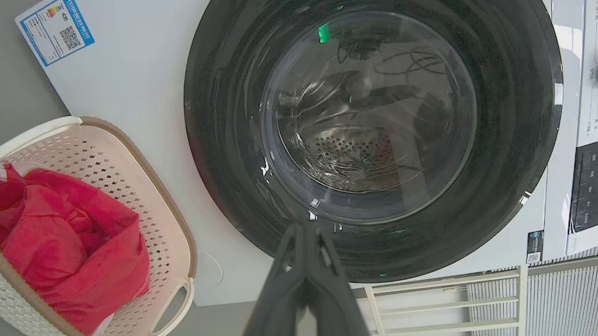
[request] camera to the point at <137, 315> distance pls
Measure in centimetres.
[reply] It's roughly 41.0 cm from the lens.
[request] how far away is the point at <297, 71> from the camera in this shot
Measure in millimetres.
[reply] It's roughly 396 mm from the lens.
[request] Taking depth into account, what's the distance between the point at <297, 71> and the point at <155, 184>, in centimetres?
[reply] I'd say 26.0 cm.
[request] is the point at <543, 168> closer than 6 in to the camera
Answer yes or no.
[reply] No
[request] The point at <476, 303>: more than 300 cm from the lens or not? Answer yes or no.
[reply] No
